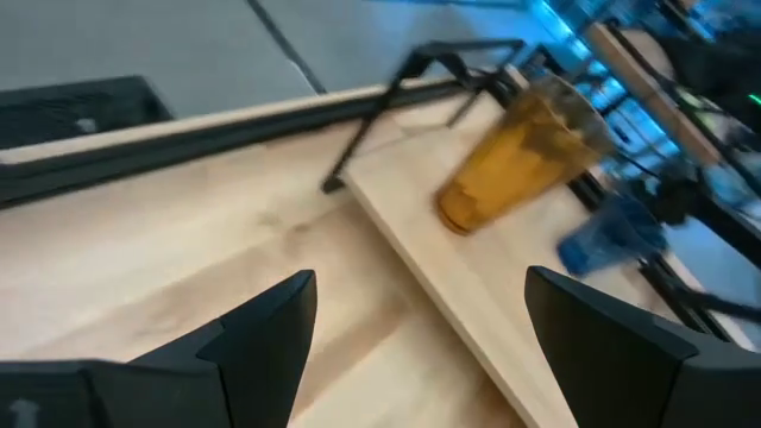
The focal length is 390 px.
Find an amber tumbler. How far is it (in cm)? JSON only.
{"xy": [548, 140], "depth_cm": 29.7}
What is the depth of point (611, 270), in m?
0.632
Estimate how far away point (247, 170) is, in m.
0.362
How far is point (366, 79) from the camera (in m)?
2.037
